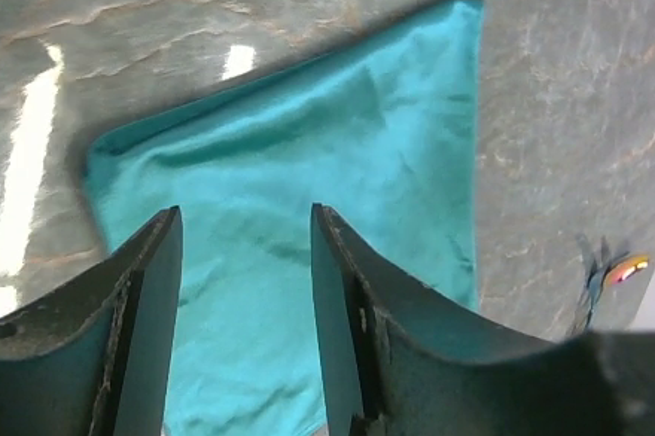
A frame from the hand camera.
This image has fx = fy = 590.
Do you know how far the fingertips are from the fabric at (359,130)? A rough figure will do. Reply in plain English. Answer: About 0.18 m straight-line.
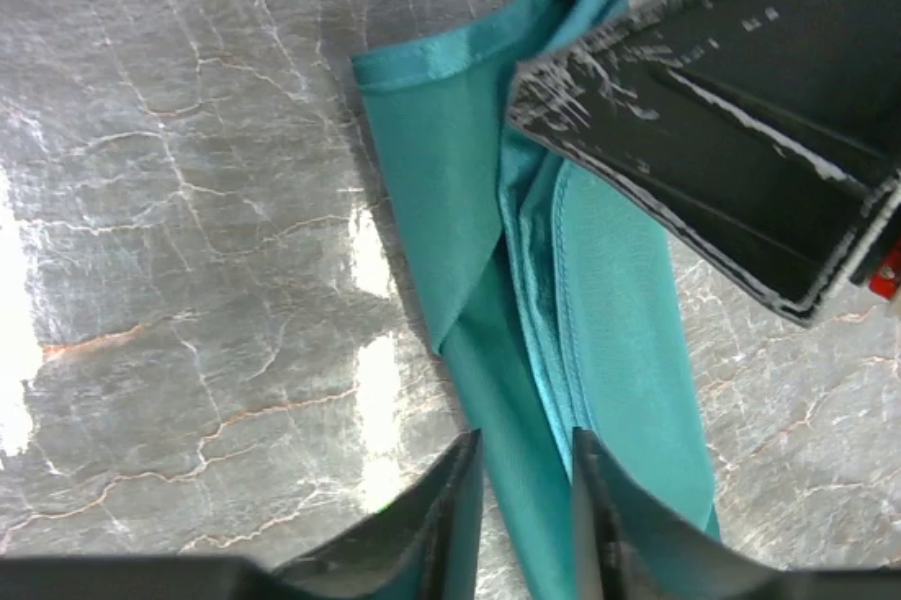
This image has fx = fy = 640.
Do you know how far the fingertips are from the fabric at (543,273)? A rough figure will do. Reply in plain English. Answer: About 0.06 m straight-line.
